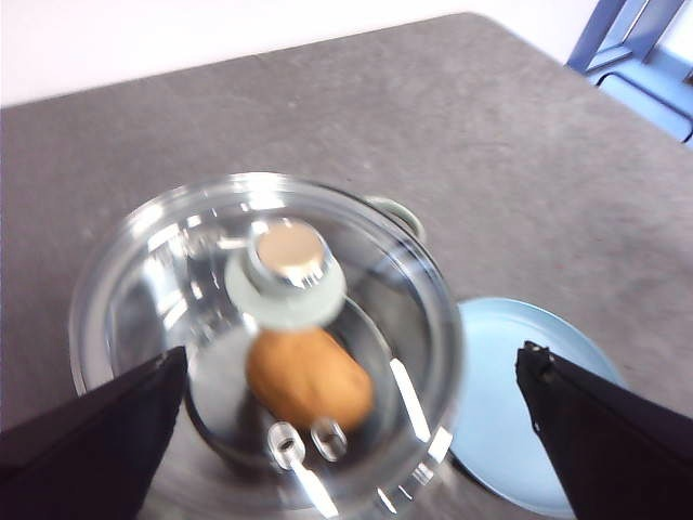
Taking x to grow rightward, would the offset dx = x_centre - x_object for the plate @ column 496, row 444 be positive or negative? Negative
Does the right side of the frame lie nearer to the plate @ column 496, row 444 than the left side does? Yes
